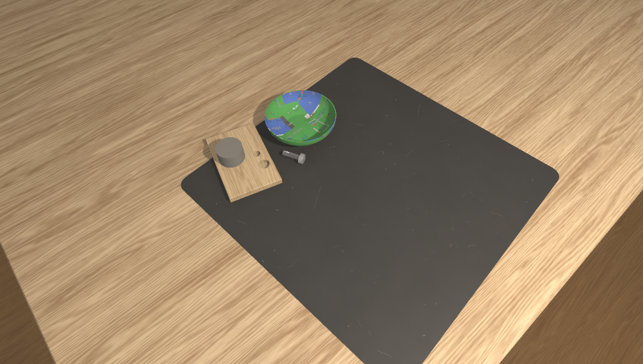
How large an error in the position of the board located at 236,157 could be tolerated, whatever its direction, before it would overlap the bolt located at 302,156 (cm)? 1.8 cm
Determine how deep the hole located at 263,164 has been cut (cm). 0.7 cm
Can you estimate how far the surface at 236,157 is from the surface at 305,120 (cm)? 13.9 cm
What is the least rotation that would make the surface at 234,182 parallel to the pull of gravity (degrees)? 90°
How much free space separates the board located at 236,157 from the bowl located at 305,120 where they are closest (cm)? 1.8 cm
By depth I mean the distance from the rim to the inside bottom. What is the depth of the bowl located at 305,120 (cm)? 2.8 cm
